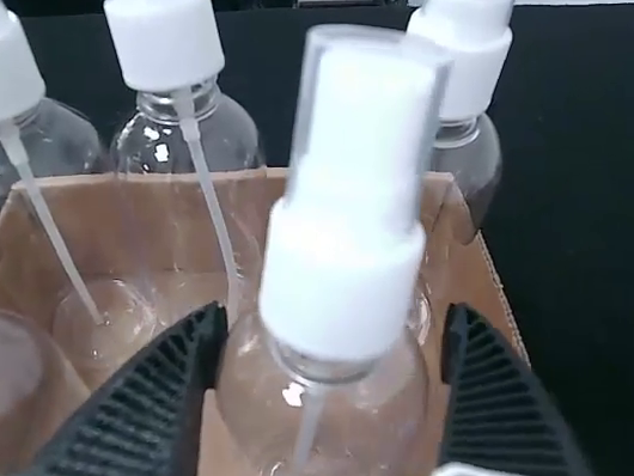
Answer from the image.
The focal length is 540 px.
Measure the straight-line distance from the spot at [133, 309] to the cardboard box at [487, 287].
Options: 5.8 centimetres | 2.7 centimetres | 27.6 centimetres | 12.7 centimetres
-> 12.7 centimetres
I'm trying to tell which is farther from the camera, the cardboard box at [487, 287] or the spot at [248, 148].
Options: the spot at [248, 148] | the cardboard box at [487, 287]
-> the cardboard box at [487, 287]
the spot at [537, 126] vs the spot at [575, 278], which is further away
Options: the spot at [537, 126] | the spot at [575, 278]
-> the spot at [537, 126]
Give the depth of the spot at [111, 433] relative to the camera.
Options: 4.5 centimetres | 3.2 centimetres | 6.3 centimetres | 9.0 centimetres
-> 9.0 centimetres
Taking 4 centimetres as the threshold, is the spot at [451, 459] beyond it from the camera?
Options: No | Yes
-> Yes
